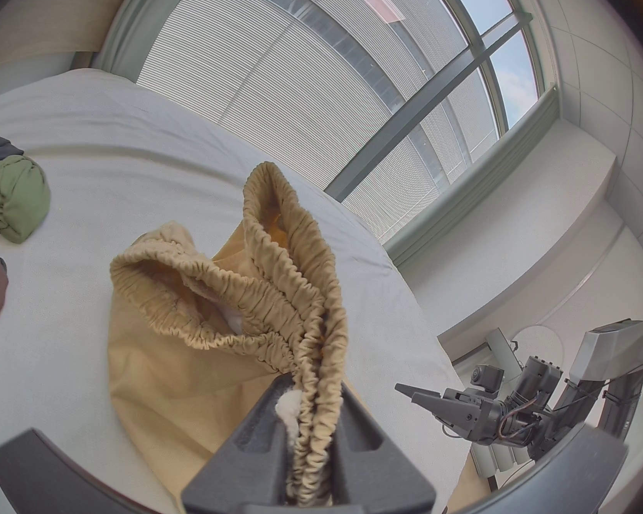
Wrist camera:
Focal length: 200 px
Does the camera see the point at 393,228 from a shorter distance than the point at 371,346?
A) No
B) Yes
A
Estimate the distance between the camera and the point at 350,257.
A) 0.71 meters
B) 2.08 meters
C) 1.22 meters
A
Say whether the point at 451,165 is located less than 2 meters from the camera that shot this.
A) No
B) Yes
B
